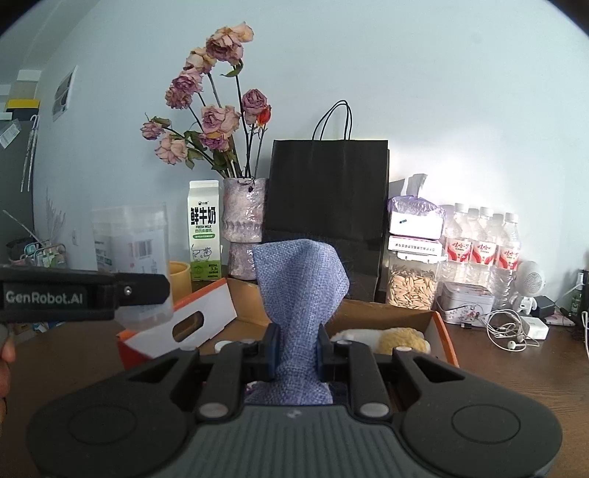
point column 64, row 201 depth (from camera) - 122.6 cm
point column 203, row 271 ↔ point column 456, row 289 distance - 55.0 cm
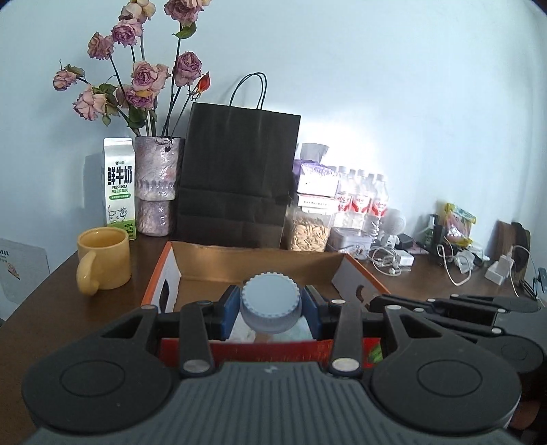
point column 355, row 318 depth (from camera) - 8.7 cm
point column 430, row 207 ↔ point column 355, row 318 distance - 88.9 cm
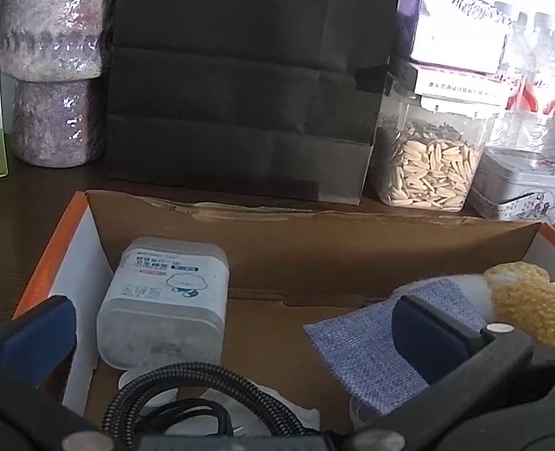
point column 550, row 14 depth (from camera) - 49.4 cm
point column 393, row 255 ↔ point column 550, row 14 distance - 40.3 cm
